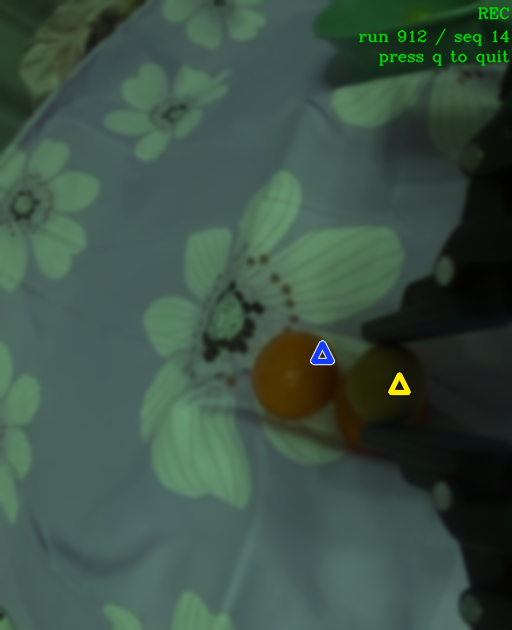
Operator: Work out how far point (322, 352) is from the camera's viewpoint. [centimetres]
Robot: 18.3
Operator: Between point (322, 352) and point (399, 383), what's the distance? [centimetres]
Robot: 7.9
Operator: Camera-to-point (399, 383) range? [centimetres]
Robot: 10.4
